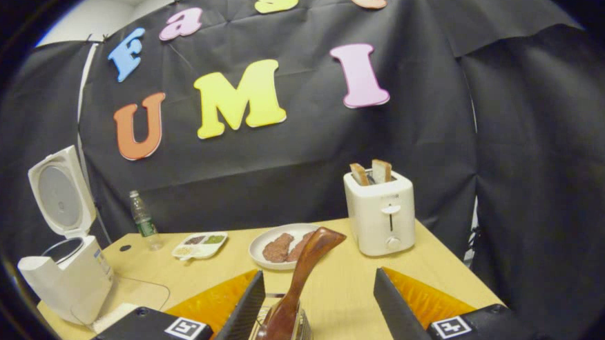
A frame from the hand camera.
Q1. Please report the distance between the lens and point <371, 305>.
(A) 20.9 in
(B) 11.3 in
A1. (B) 11.3 in

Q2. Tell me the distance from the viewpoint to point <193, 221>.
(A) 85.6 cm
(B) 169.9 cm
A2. (A) 85.6 cm

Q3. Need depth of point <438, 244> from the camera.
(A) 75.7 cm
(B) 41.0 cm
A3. (B) 41.0 cm

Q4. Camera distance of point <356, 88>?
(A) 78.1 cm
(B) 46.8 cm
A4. (A) 78.1 cm

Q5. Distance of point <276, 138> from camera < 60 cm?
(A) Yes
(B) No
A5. (B) No

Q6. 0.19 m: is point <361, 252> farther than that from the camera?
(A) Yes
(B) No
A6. (A) Yes

